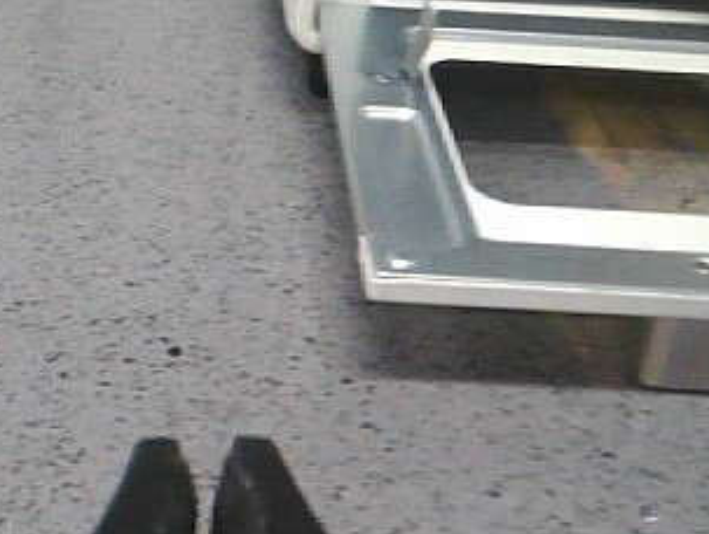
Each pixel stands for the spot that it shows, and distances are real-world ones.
Operator: Distance, the spot at pixel 314,268 to the spot at pixel 352,162? A rough figure will do.
Robot: 4 centimetres
Operator: At what distance from the camera does the spot at pixel 314,268 appear? A rough figure will do.
Robot: 34 centimetres
Operator: Need the closer of the spot at pixel 127,434 and the spot at pixel 352,162 to the camera.
Robot: The spot at pixel 127,434
Operator: The spot at pixel 618,514 — depth? A rough figure will do.
Robot: 28 centimetres
Operator: From this vantage point, how far off is the spot at pixel 5,129? A rough figure will do.
Robot: 39 centimetres
Operator: Tell me how far into the scene the spot at pixel 115,214 sits, measured from the camera. A rough figure will do.
Robot: 35 centimetres
Operator: What's the distance between the spot at pixel 5,129 and the spot at pixel 115,214? A rough figure will do.
Robot: 7 centimetres
Operator: depth of the spot at pixel 139,326
A rough figure will do.
Robot: 31 centimetres
